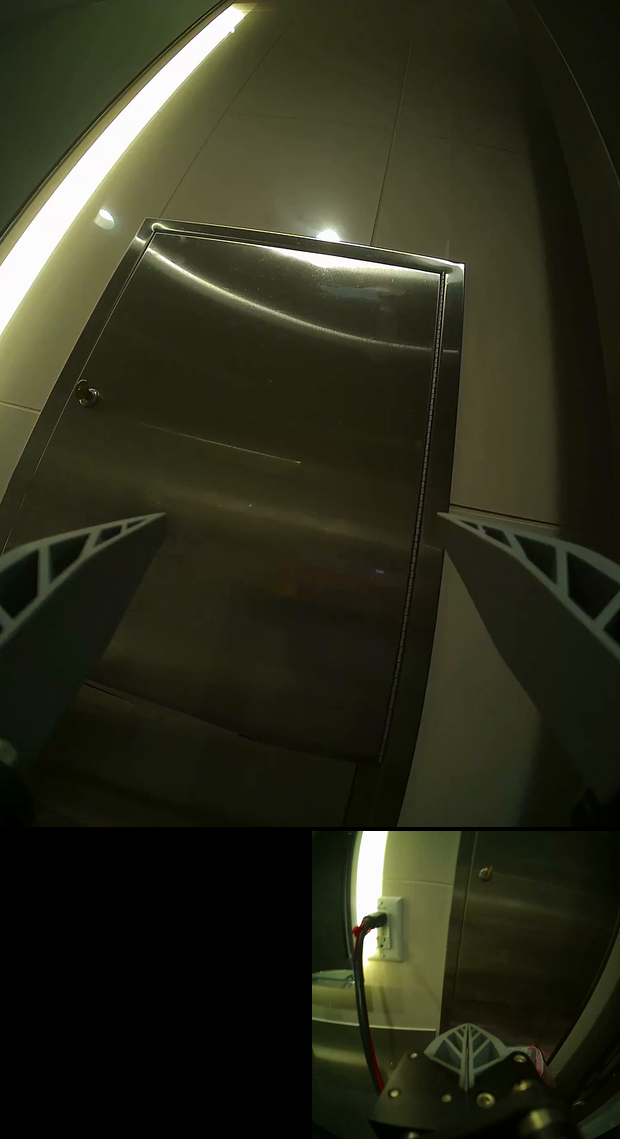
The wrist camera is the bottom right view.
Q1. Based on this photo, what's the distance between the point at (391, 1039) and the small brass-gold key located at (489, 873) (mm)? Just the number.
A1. 422

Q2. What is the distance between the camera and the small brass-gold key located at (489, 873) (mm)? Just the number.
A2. 240

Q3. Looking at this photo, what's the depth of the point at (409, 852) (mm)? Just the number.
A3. 213

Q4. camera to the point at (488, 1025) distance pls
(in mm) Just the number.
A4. 414

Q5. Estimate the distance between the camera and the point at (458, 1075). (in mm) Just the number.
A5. 67

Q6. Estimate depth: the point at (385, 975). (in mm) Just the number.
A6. 311

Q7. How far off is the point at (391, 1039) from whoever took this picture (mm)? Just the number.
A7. 367

